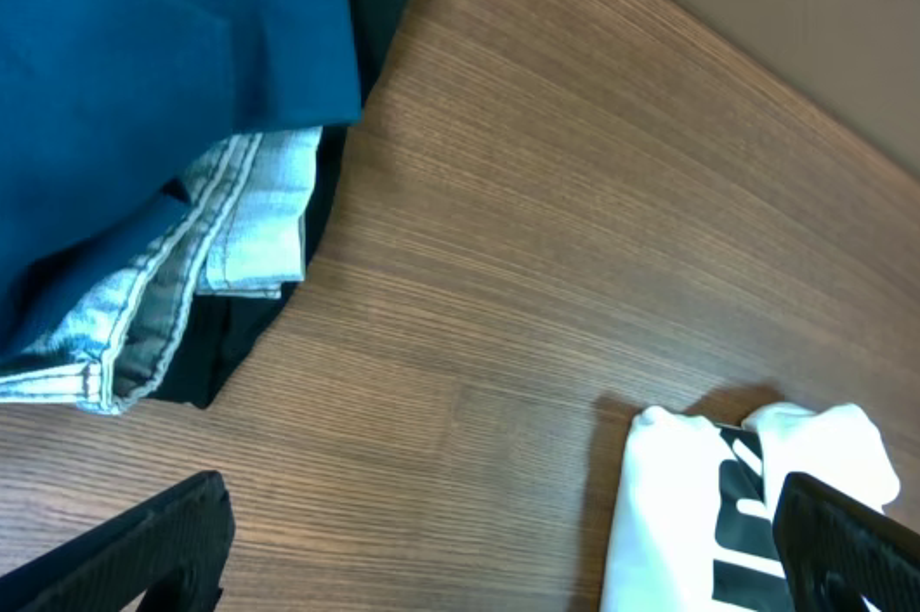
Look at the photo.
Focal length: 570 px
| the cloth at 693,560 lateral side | Right. |
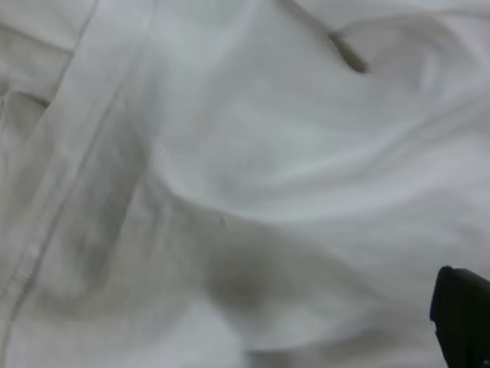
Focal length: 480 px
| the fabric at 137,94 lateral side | Left. |
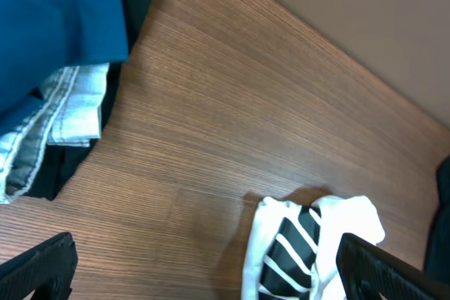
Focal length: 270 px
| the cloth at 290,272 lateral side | Right. |
